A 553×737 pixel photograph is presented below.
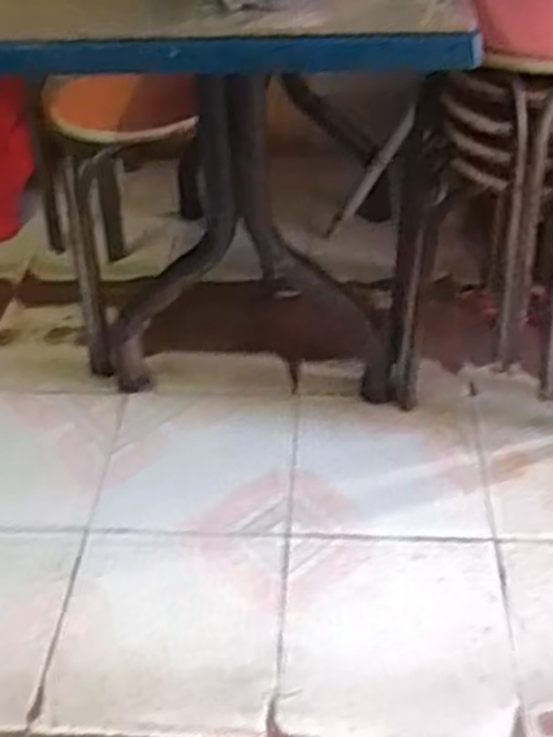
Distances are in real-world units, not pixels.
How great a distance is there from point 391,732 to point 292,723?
120mm

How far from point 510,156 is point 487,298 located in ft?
1.593

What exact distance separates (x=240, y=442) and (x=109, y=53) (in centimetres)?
71.1

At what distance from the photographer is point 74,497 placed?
1.386m

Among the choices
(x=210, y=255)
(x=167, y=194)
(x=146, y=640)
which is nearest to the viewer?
(x=146, y=640)

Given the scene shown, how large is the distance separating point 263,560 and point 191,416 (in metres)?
0.315

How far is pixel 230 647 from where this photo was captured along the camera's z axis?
1.169 meters

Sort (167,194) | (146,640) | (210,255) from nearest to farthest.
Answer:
(146,640), (210,255), (167,194)

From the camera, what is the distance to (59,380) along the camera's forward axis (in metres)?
1.572

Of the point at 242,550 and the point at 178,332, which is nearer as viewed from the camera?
the point at 242,550

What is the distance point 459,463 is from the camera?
137.6 cm

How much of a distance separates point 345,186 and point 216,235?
613 mm

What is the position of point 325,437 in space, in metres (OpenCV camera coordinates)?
(0.081, 0.112, 1.429)

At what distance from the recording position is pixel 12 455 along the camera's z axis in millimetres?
1450

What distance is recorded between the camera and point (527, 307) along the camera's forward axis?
4.068 ft

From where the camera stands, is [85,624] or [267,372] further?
[267,372]

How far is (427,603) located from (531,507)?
234 mm

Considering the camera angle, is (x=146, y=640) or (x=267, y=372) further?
(x=267, y=372)

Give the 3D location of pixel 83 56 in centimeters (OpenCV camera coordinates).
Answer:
(-20.6, -33.4, 90.5)

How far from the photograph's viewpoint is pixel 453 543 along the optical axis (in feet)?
4.152

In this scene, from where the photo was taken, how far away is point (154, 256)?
184.3 cm

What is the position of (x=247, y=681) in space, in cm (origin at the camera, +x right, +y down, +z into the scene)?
(-3.6, 39.4, 113.4)

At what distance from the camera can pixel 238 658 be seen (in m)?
1.158
